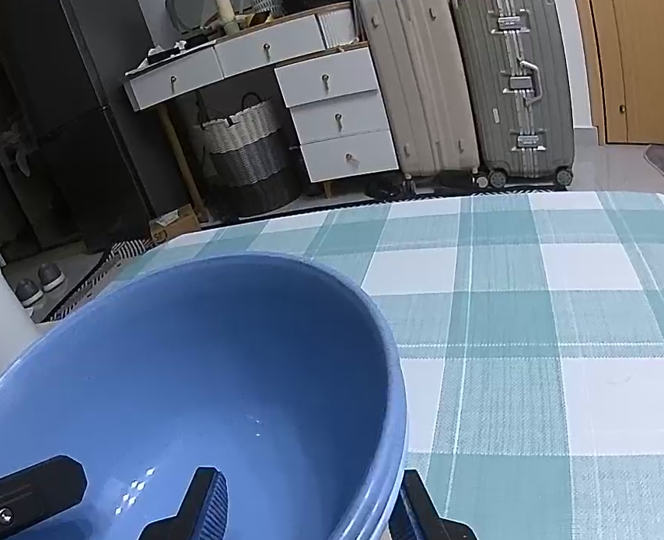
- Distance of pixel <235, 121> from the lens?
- 1.96 m.
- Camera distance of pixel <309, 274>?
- 0.17 m.
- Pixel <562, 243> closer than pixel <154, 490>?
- No.
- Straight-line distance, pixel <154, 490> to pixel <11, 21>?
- 2.58 m.
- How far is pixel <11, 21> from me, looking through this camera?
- 1.75 m.
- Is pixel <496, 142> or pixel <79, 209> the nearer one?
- Pixel <496, 142>.
